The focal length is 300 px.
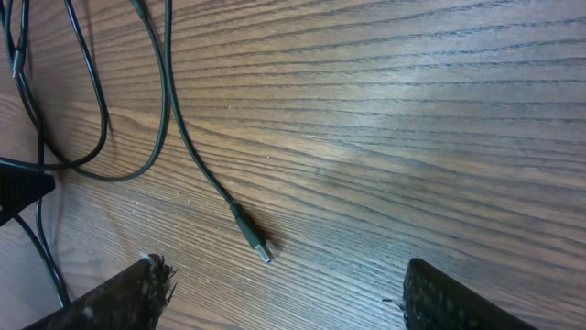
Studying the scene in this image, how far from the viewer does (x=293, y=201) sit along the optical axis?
0.671 feet

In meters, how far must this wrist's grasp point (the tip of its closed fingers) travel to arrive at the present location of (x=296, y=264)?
0.12

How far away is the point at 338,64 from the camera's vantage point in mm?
178

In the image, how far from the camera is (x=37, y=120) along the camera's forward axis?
321 millimetres

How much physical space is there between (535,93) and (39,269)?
52.3 centimetres

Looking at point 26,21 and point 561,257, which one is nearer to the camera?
point 561,257

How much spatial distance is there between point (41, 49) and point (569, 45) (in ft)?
1.40

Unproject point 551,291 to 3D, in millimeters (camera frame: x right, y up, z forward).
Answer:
(132, -65, 149)

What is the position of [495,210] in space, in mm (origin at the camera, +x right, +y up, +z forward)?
(108, -24, 154)

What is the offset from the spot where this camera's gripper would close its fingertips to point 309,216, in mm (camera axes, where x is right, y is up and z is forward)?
(13, -1, 107)

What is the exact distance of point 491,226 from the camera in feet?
0.51

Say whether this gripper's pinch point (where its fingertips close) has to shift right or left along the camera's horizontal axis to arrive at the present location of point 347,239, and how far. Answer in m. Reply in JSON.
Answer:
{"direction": "right", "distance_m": 0.037}

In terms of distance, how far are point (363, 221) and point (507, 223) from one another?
75mm

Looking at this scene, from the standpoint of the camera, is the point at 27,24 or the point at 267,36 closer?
the point at 267,36

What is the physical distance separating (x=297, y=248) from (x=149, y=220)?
0.15 m

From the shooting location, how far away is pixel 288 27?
18.8 cm

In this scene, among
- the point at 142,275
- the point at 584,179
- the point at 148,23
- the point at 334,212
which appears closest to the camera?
the point at 142,275

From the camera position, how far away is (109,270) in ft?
1.02

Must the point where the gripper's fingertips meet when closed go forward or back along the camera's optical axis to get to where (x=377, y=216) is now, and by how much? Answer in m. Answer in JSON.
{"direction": "forward", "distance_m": 0.087}

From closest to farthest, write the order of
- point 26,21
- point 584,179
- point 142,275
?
point 142,275, point 584,179, point 26,21

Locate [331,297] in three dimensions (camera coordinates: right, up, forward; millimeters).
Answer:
(29, -92, 203)

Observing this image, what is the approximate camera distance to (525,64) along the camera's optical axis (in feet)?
0.46

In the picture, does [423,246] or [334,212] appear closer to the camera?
[423,246]

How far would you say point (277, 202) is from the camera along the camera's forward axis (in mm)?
210

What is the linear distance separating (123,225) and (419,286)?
28.9cm

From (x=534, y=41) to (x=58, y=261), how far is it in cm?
48.0

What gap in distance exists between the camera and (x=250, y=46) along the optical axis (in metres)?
0.20
